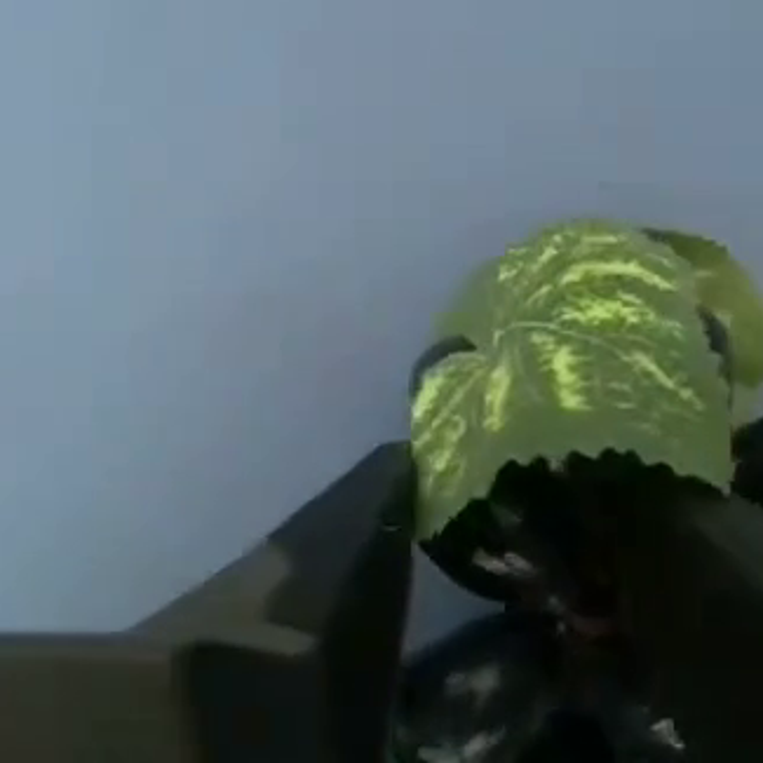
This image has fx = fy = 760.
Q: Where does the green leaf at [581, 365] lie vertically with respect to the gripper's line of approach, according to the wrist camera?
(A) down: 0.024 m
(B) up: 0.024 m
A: B
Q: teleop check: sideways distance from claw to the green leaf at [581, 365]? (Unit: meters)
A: Right: 0.006 m.
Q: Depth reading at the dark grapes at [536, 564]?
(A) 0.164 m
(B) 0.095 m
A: B
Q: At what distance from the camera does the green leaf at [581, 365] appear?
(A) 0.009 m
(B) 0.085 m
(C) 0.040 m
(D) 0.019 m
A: B
